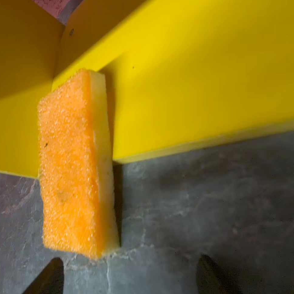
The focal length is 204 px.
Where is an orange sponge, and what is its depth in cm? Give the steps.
Location: (74, 177)
Opposite edges: (68, 78), (82, 254)
Size in the image = sqrt((82 - 68)^2 + (254 - 78)^2) = 177 px
True size ≈ 11.5 cm
Distance from the camera = focal length * true size / size in the image = 204 * 11.5 / 177 = 13.3 cm
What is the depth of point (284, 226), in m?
0.080
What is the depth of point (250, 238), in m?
0.087
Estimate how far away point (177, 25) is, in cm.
12.7
